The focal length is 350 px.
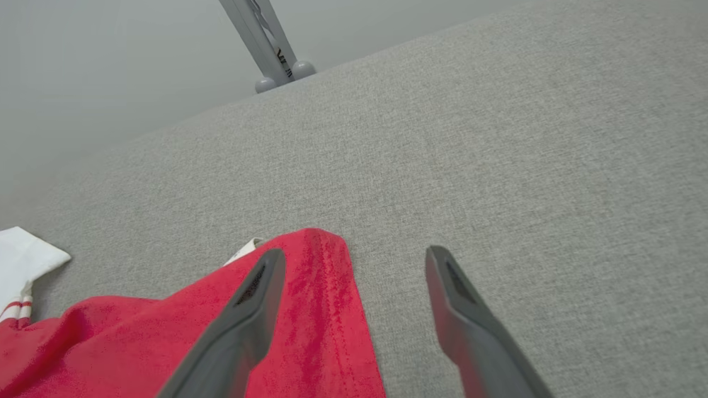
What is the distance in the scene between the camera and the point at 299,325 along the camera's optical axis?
162 mm

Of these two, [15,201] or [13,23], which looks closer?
[15,201]

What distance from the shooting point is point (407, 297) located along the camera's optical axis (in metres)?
0.166

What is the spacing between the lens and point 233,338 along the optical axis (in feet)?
0.238

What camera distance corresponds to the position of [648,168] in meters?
0.175

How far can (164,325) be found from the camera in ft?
0.569

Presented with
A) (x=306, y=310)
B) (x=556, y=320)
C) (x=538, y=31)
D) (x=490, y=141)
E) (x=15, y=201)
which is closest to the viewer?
(x=556, y=320)

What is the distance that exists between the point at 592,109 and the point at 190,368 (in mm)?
241

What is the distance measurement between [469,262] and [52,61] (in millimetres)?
700

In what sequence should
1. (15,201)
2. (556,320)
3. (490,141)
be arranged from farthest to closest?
(15,201)
(490,141)
(556,320)

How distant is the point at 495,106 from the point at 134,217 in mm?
273

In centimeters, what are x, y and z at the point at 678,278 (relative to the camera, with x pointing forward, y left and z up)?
(14.0, -13.7, -3.3)

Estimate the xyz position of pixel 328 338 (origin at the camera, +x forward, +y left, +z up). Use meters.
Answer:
(0.162, 0.012, -0.067)

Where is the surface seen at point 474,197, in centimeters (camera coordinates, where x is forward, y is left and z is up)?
(19.1, -6.6, 0.0)

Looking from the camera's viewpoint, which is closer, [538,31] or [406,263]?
[406,263]

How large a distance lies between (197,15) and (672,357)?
637 millimetres

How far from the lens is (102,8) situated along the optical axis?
20.09 inches

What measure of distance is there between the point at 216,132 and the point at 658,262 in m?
0.325

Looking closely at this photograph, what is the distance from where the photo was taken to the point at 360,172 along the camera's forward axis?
22.7 cm

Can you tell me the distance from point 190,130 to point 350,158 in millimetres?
194

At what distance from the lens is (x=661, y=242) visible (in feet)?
0.495

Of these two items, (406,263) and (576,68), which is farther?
(576,68)

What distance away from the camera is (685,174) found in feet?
0.549
